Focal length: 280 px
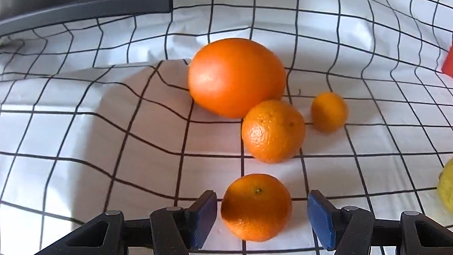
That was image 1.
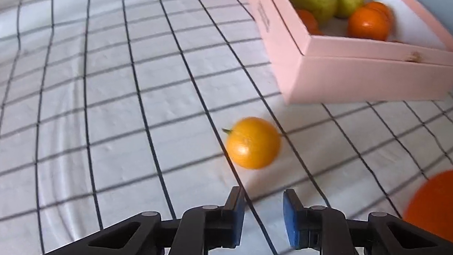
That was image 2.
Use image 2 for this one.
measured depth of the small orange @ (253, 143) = 7 inches
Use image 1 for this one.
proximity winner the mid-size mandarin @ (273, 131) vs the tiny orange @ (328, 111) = the mid-size mandarin
